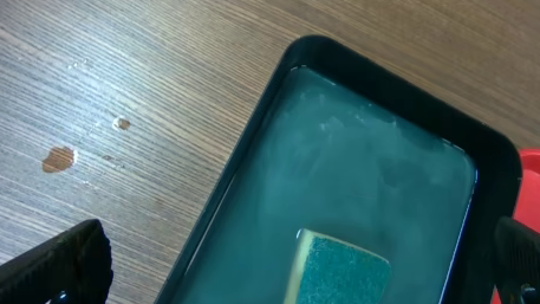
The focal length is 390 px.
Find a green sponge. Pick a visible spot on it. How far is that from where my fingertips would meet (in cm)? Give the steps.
Where the fingertips would meet: pixel (296, 240), depth: about 9.5 cm
Green sponge: pixel (340, 273), depth: about 23.0 cm
Forward = object depth - fingertip depth = 23.0 - 9.5 = 13.5 cm
Right of the fingertips: about 2.5 cm
Down from the fingertips: about 6.8 cm
Distance = sqrt(forward^2 + right^2 + down^2) = sqrt(13.5^2 + 2.5^2 + 6.8^2) = 15.3 cm
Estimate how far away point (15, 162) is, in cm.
23.1
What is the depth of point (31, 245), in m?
0.222
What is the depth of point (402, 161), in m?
0.288
